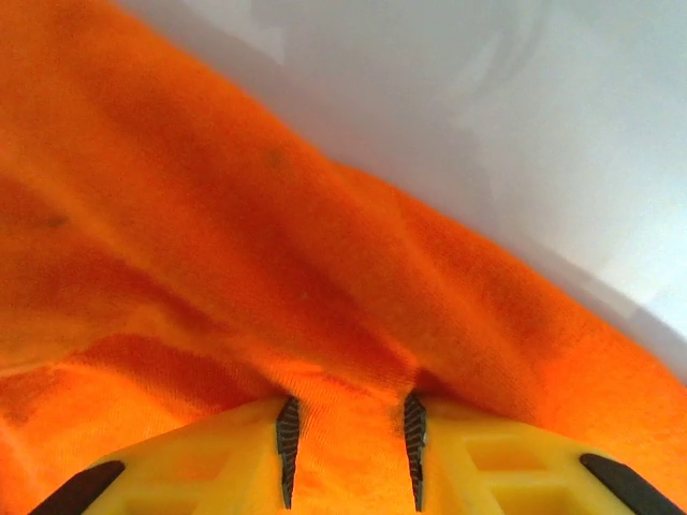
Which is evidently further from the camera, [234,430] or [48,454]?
[48,454]

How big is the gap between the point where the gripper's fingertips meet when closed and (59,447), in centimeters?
6.6

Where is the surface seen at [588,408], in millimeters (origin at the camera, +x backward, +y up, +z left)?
(-86, -31, -50)

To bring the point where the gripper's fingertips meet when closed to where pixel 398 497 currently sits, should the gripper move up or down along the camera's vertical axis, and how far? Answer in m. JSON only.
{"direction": "down", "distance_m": 0.023}

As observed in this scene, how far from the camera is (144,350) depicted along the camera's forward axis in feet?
0.273

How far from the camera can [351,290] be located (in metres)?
0.076

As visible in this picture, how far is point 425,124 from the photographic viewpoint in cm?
6.4

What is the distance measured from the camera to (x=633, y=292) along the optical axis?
0.079 meters

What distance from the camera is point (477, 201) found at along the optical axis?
70mm

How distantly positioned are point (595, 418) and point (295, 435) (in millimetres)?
63

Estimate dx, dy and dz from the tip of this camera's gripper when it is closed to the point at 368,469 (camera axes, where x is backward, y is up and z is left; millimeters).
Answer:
(-3, -14, -4)

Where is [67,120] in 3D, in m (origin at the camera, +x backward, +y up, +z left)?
(-0.067, 0.022, 0.044)

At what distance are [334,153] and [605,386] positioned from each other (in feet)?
0.233

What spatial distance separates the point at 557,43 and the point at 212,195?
2.25 inches

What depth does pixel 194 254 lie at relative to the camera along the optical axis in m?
0.074

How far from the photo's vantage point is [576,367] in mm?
83

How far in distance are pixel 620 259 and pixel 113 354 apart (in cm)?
9.7

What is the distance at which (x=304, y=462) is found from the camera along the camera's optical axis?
0.096 metres

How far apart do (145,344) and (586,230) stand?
0.085 meters

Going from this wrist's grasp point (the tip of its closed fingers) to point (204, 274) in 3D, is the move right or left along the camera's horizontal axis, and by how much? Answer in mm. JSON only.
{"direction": "left", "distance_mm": 26}

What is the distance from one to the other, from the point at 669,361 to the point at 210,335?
0.095 meters

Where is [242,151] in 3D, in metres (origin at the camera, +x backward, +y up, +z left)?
(-0.069, 0.017, 0.017)

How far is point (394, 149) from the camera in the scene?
0.066m

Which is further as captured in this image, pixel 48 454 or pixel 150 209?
pixel 48 454

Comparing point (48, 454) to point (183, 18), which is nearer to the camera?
point (183, 18)
